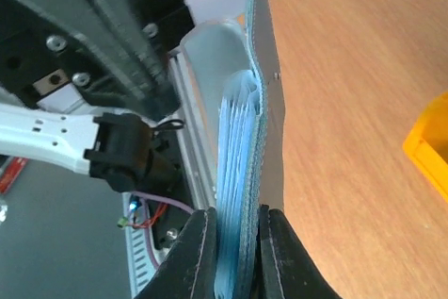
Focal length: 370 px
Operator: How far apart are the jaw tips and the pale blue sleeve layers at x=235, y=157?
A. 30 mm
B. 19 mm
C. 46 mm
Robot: B. 19 mm
